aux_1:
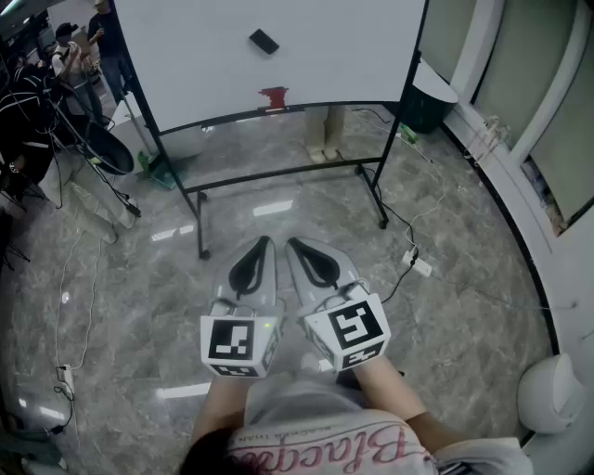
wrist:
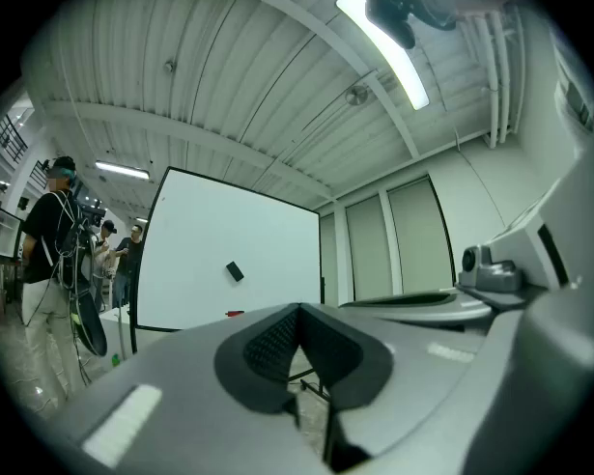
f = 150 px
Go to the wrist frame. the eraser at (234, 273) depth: 71 cm
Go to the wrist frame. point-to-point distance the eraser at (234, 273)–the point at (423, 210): 222 cm
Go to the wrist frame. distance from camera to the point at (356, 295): 207 cm
